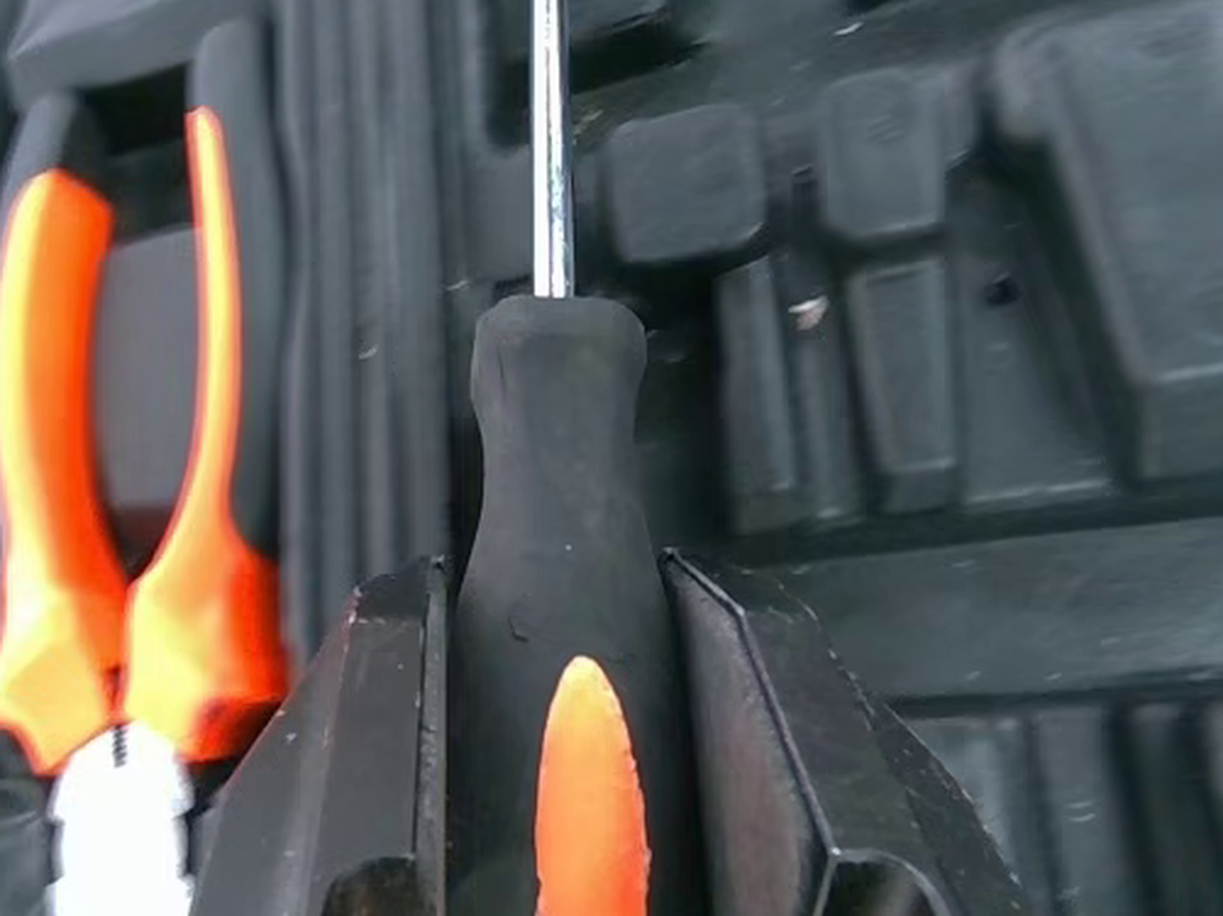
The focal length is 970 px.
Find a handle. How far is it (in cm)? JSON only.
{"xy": [208, 655], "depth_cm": 11.4}
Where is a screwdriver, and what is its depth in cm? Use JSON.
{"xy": [570, 756], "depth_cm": 7.7}
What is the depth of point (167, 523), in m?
0.126
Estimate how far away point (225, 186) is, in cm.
12.5
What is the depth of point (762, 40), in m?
0.112
